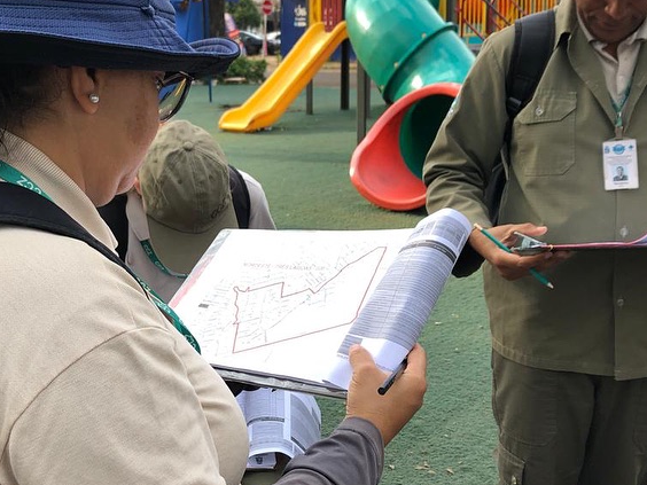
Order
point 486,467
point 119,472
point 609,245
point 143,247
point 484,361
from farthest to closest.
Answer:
point 484,361 > point 486,467 > point 143,247 > point 609,245 > point 119,472

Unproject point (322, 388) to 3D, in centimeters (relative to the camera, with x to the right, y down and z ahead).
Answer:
(0, 21, 125)

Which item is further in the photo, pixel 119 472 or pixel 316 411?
pixel 316 411

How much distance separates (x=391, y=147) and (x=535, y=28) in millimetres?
5730

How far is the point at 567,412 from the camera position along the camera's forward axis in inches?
91.9

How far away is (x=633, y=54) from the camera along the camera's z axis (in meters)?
2.27

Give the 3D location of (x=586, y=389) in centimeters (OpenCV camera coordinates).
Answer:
(67, 38, 233)

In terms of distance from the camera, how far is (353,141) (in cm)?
1251

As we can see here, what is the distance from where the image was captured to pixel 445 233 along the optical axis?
4.91 ft

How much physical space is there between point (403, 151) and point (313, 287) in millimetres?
6477

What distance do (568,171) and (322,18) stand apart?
476 inches

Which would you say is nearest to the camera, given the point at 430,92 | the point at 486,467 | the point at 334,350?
the point at 334,350

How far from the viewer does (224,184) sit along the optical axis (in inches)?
93.2

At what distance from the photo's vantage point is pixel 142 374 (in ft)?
2.99

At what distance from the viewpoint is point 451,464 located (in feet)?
11.1

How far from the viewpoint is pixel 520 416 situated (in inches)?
92.9

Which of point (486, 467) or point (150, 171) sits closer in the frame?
point (150, 171)

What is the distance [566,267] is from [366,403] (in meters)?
1.19

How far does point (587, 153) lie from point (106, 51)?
1518 mm

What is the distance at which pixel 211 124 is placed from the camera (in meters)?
14.6

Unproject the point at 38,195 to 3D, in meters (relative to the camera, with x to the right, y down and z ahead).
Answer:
(-0.34, -0.06, 1.02)

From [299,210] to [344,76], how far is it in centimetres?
940
